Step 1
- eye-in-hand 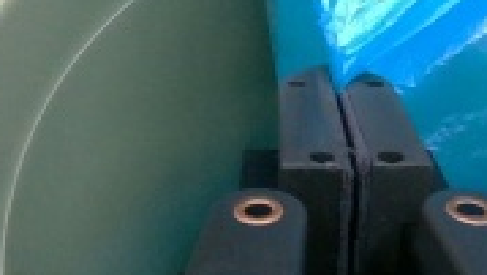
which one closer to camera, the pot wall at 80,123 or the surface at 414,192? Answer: surface at 414,192
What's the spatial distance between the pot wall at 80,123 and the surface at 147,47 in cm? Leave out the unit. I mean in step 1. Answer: 3.2
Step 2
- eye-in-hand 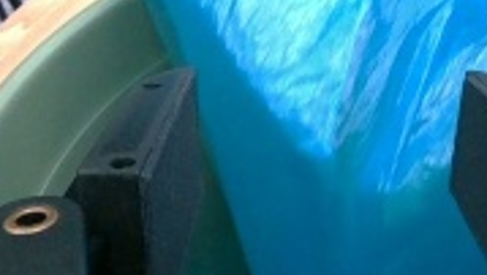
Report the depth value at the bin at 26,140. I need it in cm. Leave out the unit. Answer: 18.0
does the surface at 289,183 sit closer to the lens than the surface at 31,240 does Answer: no
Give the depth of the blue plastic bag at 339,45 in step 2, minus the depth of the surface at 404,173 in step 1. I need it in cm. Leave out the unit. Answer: 6.8
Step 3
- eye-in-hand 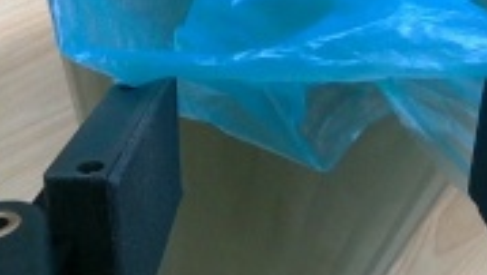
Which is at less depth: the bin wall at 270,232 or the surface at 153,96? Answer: surface at 153,96
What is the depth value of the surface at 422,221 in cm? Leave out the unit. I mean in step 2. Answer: 14.2
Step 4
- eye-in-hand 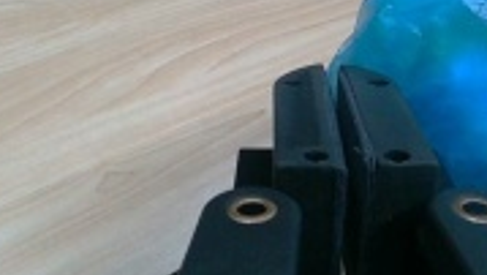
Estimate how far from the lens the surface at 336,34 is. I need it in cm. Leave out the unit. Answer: 43.0
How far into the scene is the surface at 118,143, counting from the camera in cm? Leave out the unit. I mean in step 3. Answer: 8.1
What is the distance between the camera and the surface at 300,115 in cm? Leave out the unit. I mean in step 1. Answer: 9.5
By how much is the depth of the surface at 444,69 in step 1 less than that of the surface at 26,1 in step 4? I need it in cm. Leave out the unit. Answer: 29.9
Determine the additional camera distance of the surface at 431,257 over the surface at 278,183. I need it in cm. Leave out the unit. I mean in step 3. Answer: 12.1
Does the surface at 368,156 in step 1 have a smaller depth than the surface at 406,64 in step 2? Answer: yes
